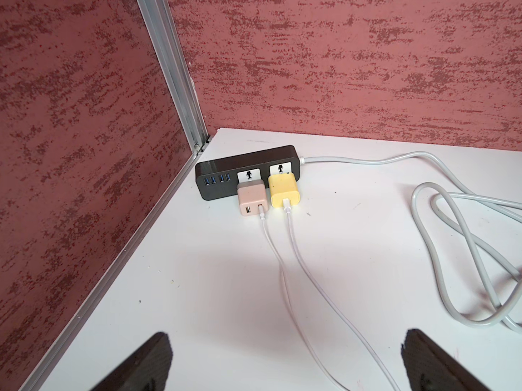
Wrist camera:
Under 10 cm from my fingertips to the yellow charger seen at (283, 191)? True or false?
false
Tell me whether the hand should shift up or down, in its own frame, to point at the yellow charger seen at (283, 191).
down
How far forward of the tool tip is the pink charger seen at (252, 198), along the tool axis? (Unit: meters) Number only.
0.246
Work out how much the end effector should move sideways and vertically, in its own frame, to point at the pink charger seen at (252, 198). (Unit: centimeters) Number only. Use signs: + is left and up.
(5.0, -5.8)
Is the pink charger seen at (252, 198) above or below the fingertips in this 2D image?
above
